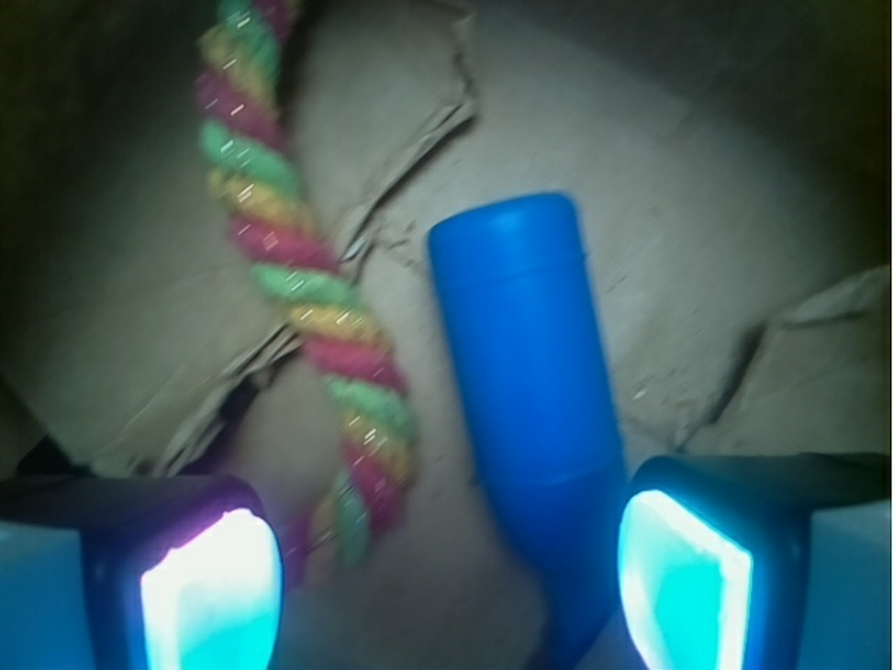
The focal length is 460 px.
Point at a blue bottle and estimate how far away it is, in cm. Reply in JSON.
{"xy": [507, 258], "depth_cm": 9.1}
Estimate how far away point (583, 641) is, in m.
0.099
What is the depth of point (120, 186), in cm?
12.4
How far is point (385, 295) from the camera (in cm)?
12.2
